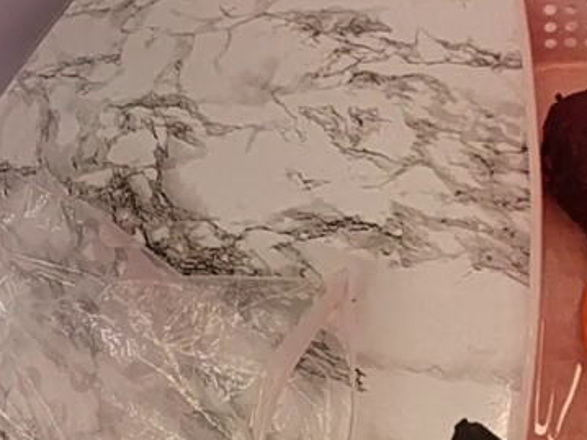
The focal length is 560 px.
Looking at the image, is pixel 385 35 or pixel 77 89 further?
pixel 77 89

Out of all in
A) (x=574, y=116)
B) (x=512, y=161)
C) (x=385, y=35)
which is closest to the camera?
(x=574, y=116)

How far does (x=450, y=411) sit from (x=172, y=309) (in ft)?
0.681

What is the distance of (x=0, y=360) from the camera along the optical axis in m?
0.437

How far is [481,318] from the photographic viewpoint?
325mm

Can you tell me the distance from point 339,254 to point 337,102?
12.4 centimetres

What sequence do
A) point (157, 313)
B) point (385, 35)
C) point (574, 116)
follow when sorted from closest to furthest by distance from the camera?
point (574, 116) → point (157, 313) → point (385, 35)

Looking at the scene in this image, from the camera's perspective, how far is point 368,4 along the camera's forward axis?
46.1 centimetres

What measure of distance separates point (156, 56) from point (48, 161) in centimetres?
15.2

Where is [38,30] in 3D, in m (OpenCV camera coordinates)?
(-0.356, -0.270, 0.709)

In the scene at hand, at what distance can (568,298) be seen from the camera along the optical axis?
30.6 cm

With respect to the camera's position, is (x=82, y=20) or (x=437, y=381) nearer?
(x=437, y=381)

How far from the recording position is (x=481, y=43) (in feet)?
1.322

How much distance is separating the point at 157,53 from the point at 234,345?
1.025 feet

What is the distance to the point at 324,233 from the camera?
0.385 metres

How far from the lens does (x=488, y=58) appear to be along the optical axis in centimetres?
39.6

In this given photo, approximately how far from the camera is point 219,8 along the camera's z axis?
52.9 centimetres

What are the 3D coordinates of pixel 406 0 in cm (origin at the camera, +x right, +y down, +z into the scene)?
(10.0, -18.1, 44.7)

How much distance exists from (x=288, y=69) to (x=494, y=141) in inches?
7.21

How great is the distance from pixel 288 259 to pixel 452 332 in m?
0.123

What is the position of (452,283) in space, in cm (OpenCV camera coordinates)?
(9.9, 3.9, 34.0)

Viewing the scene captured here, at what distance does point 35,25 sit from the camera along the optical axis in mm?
702

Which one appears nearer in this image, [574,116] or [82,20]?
[574,116]
